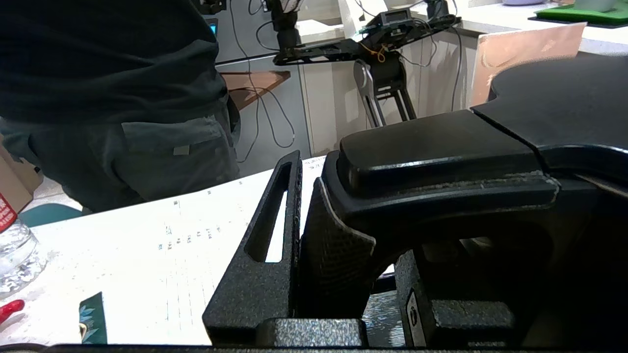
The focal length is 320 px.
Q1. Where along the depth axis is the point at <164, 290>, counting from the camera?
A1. Close to 29.6 centimetres.

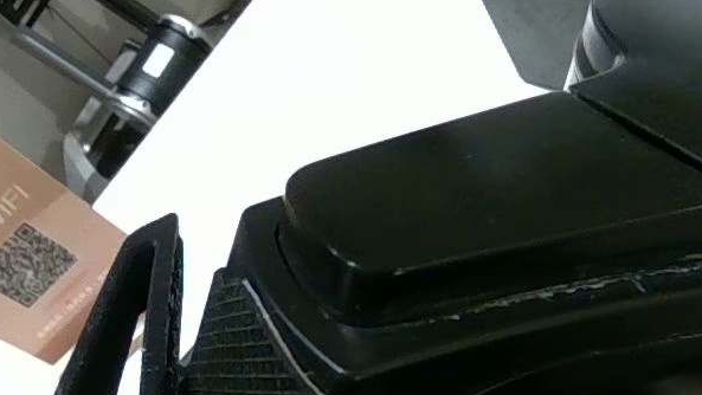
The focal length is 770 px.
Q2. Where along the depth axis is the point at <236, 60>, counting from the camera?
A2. Close to 56.6 centimetres.

